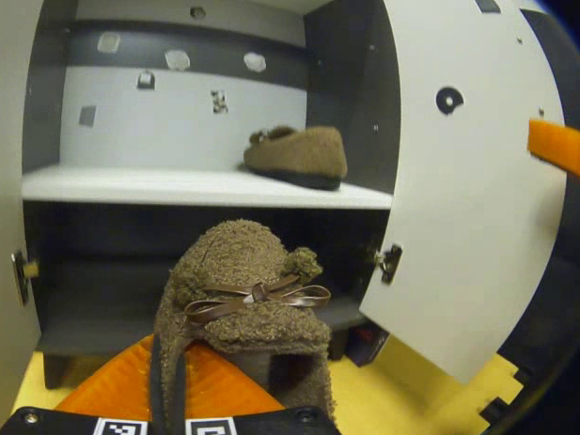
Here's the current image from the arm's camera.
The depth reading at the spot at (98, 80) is 15.4 in.
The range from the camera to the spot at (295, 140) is 14.7 in.
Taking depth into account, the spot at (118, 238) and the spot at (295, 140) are 14.3 in apart.
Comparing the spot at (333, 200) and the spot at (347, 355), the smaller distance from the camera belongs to the spot at (333, 200).
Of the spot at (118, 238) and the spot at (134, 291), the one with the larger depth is the spot at (118, 238).
